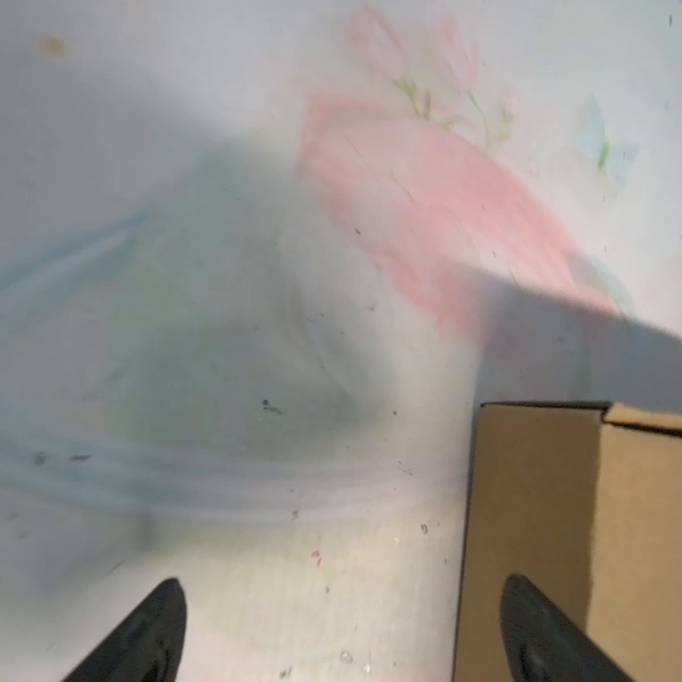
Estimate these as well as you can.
Going 0.04 meters along the direction the fingers point: short of the box at (664, 531) still?
Answer: No.
In the photo, does the box at (664, 531) appear to the left of the hand?
Answer: No.
